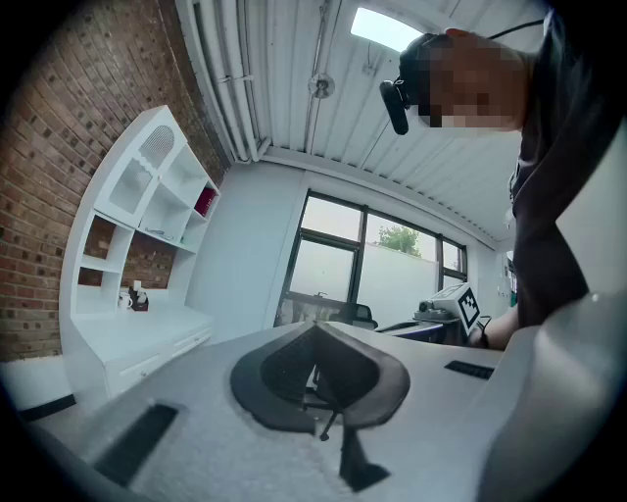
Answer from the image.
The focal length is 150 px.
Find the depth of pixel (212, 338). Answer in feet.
4.3 feet
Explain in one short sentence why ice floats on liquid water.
Ice floats because it is less dense than liquid water.
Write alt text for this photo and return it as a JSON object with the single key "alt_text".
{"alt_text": "Fisheye view of a room with a white shelving unit, dark-framed windows and a person in dark clothing leaning in from the right"}
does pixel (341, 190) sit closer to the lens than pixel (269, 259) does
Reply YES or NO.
NO
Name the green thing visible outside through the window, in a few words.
A leafy tree
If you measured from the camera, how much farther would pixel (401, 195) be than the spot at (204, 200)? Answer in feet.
2.7 feet
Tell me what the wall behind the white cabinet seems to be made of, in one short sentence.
The wall seems to be made of brick.
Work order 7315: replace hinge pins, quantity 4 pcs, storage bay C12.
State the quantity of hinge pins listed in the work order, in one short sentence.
The work order lists 4 pcs of hinge pins.
